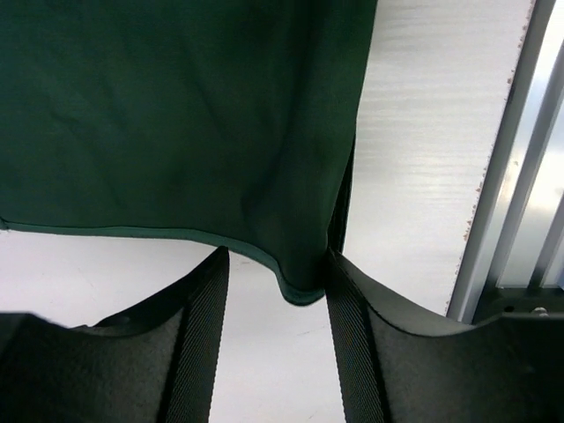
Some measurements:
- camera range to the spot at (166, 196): 0.201 metres
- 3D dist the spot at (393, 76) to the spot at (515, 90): 0.065 metres
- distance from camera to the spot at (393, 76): 0.175 metres
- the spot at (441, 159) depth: 0.195 metres
